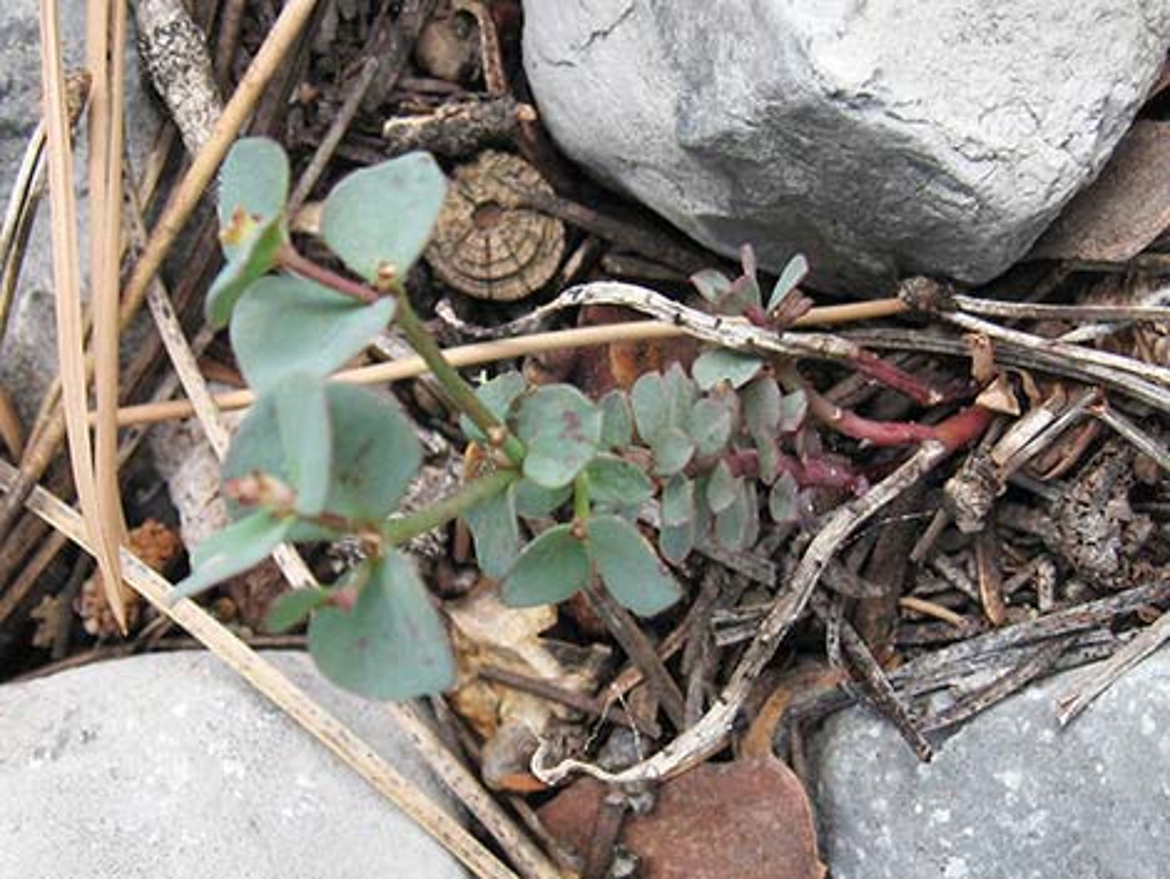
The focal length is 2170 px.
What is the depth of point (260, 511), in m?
0.14
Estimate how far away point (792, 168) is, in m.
0.20
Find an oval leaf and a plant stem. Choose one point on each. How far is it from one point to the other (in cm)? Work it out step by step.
Oval leaf: at (354, 454), depth ≈ 14.7 cm
Plant stem: at (416, 344), depth ≈ 15.6 cm
Offset in the image plane ≈ 0.9 cm
Depth offset = 15.6 - 14.7 = 0.9 cm
Total distance = sqrt(offset in the image plane^2 + depth offset^2) = sqrt(0.9^2 + 0.9^2) = 1.3 cm
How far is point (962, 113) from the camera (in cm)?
19.8
